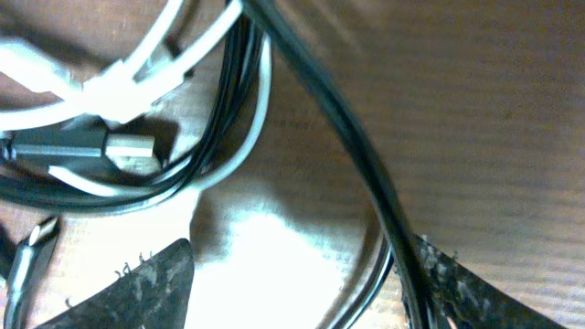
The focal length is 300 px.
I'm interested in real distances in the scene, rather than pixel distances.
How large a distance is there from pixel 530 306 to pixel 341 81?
0.326ft

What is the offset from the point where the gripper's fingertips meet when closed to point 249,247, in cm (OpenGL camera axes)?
(-1.3, 0.7, -0.4)

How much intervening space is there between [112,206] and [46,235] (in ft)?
0.10

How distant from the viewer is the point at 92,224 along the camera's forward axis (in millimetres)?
100

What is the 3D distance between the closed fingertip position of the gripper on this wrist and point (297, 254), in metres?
0.007

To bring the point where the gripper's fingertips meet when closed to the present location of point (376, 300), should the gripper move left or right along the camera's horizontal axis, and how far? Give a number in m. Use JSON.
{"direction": "right", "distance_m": 0.030}

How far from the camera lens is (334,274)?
10.0 centimetres

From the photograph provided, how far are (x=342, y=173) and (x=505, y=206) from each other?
0.05m

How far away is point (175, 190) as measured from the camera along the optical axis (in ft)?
0.31

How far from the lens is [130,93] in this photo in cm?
8.7

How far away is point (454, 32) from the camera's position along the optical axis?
78 millimetres

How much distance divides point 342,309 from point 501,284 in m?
0.05

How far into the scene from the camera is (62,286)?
10.8 cm

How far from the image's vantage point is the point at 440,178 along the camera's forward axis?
0.292 ft

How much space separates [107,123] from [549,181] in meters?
0.14

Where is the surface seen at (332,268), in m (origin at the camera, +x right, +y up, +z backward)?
(0.014, -0.035, -0.100)

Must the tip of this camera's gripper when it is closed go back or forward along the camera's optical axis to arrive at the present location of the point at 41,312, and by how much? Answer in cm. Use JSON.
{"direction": "forward", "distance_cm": 1.7}

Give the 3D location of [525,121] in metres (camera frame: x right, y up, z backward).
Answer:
(0.066, 0.012, -0.083)

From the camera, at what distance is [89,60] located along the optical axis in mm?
85

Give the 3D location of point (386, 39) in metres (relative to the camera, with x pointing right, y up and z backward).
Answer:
(0.026, 0.033, -0.079)

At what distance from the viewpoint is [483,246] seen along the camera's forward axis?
3.72 inches

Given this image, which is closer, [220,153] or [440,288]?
[440,288]

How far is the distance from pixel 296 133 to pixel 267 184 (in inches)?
0.72

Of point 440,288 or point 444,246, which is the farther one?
point 444,246
